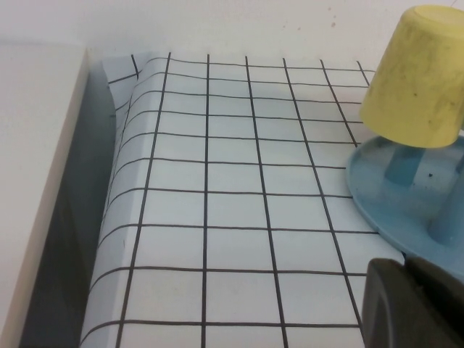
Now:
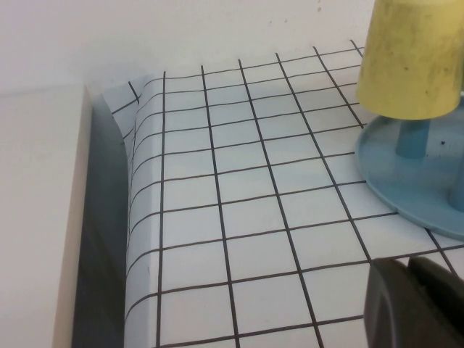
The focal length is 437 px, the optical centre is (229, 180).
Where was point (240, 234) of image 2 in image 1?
[222, 225]
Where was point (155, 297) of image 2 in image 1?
[127, 271]
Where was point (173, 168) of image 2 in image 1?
[164, 148]
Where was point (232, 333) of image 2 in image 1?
[199, 320]
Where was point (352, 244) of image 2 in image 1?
[330, 255]
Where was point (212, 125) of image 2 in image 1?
[210, 114]
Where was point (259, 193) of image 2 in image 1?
[246, 189]
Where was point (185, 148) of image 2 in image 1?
[180, 131]
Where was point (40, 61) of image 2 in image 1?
[45, 14]
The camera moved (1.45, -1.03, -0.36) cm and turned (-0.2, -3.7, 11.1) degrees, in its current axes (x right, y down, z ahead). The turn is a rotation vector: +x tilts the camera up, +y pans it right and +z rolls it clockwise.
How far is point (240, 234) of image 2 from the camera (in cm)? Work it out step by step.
Same point in image 1: (222, 225)
Lens distortion: small
Corrected for the turn = (222, 225) rotated by (0.2, 3.7, -11.1) degrees = (259, 221)
Parallax in x = 259 − 240 = 19 px
Pixels from centre = 259 − 229 = 30 px
Depth = (focal length × move right − pixels from centre × move ahead) ÷ parallax = (437 × 1.45 − 30 × (-0.36)) ÷ 19 = (633.65 − (-10.8)) ÷ 19 = 644.45 ÷ 19 = 33.9 cm
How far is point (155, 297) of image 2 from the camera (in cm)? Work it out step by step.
Same point in image 1: (127, 271)
Lens distortion: small
Corrected for the turn = (127, 271) rotated by (0.2, 3.7, -11.1) degrees = (175, 283)
Parallax in x = 175 − 155 = 20 px
Pixels from centre = 175 − 229 = -54 px
Depth = (focal length × move right − pixels from centre × move ahead) ÷ parallax = (437 × 1.45 − (-54) × (-0.36)) ÷ 20 = (633.65 − 19.44) ÷ 20 = 614.21 ÷ 20 = 30.7 cm
